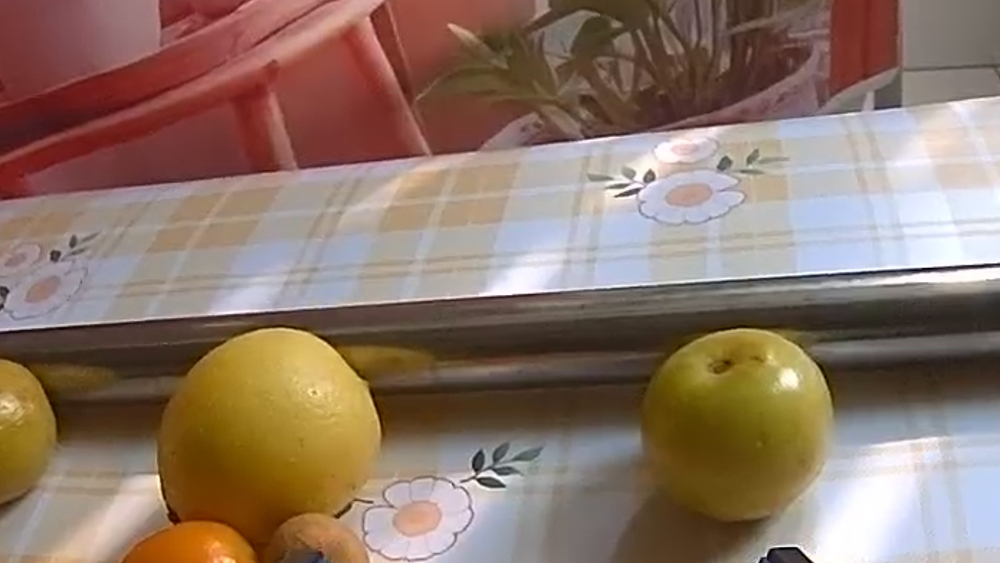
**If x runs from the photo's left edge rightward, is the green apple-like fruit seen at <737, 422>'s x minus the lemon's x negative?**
No

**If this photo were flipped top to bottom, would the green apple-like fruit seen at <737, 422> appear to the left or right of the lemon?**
Right

